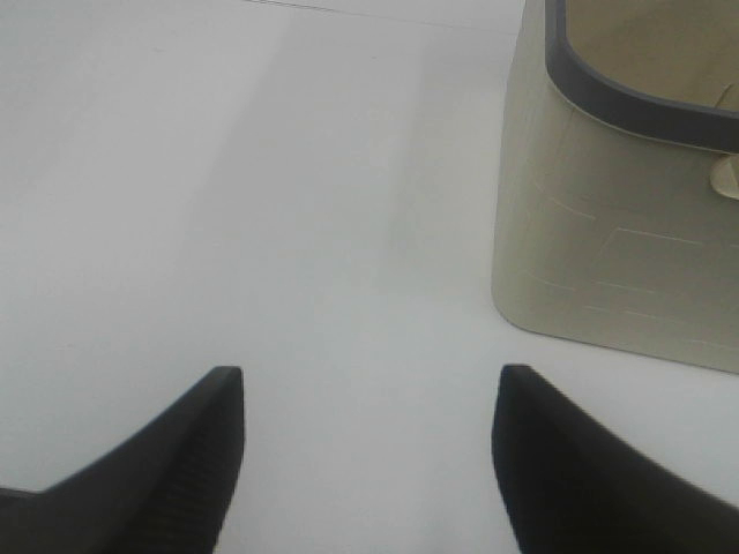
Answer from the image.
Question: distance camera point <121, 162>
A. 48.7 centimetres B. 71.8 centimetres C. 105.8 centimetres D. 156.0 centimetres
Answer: A. 48.7 centimetres

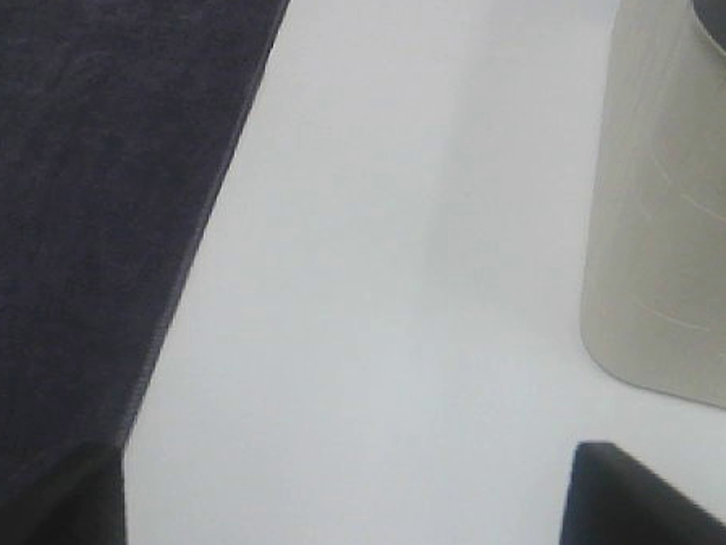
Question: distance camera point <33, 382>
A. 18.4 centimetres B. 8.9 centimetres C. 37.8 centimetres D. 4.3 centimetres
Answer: C. 37.8 centimetres

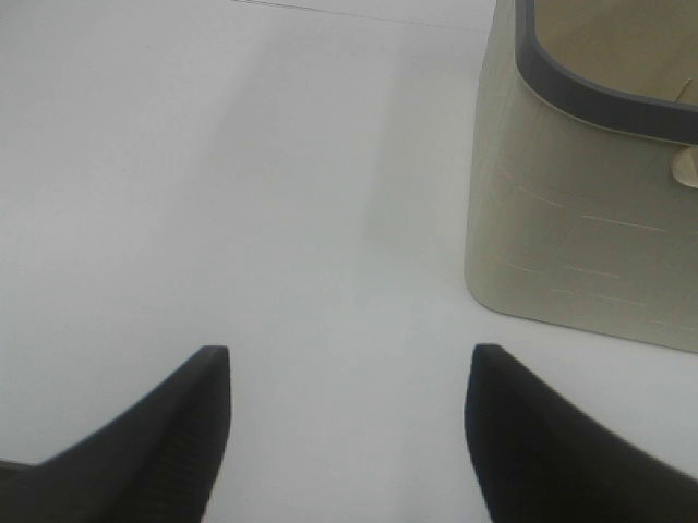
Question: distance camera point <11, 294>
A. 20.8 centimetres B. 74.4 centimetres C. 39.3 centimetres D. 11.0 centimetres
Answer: C. 39.3 centimetres

